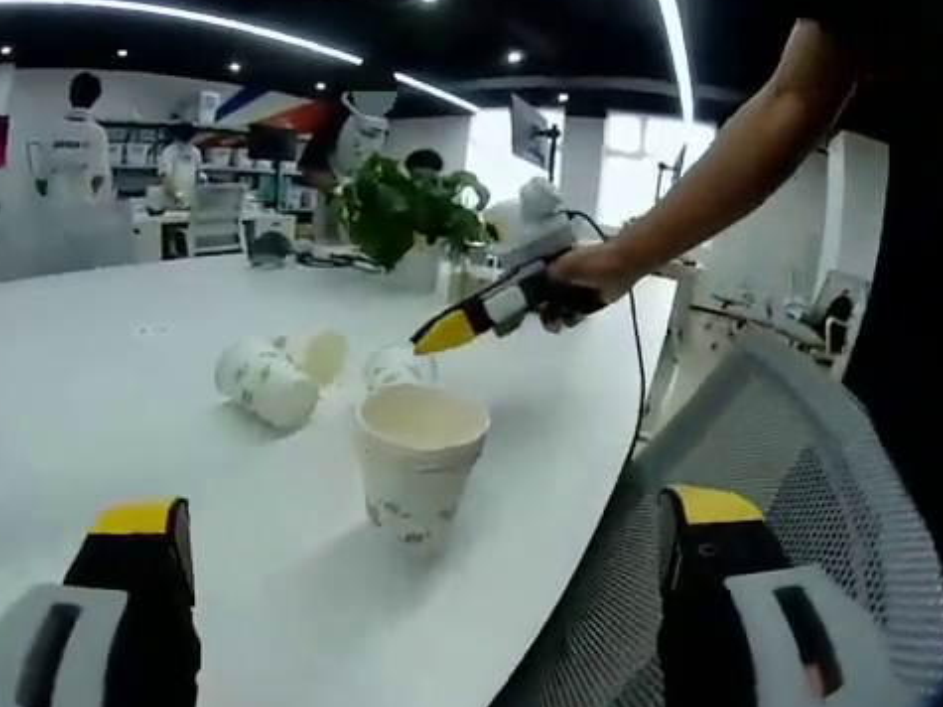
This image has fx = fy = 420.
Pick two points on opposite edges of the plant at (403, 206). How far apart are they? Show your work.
Real size ≈ 32.4 cm
Endpoints: (344, 222), (481, 186)
Apparent size = √((481 - 344)² + (222 - 186)²) = 142 px
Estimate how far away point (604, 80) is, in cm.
436.4
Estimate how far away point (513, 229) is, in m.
0.383
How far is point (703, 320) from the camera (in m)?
4.194
